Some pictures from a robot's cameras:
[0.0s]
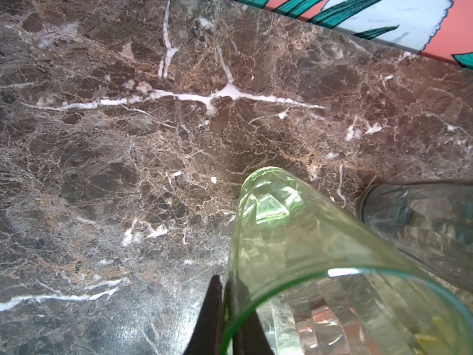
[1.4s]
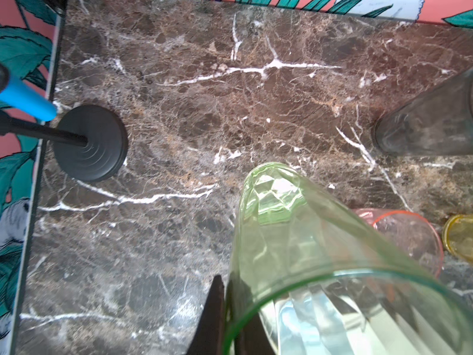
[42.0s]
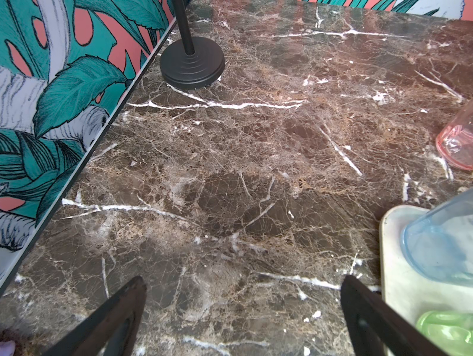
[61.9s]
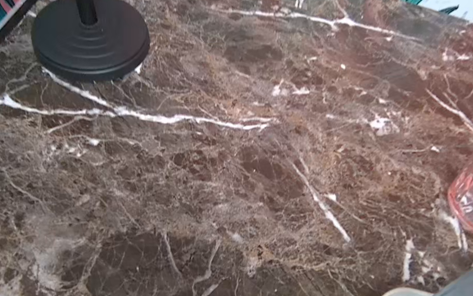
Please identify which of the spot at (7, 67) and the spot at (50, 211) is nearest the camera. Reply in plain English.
The closer one is the spot at (50, 211).
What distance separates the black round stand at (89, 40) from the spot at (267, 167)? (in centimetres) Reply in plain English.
It's about 20.9 centimetres.
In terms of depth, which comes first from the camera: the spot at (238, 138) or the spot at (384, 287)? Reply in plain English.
The spot at (384, 287) sits closer.
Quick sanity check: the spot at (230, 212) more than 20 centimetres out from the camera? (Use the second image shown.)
yes
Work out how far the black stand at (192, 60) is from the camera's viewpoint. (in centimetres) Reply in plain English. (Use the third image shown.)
About 33.4 centimetres from the camera.
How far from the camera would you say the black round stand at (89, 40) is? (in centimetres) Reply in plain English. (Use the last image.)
Looks like 36.2 centimetres.
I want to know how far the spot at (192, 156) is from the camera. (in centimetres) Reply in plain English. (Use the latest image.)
33.0 centimetres from the camera.
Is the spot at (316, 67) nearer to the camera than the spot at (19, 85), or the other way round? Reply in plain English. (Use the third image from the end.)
The spot at (19, 85) is closer to the camera.
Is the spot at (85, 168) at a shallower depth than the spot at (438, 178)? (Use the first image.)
yes
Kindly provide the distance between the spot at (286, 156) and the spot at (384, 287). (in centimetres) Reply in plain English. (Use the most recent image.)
Best guess: 13.9 centimetres.
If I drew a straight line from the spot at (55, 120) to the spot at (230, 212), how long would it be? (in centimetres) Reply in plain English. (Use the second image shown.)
It comes to 31.9 centimetres.
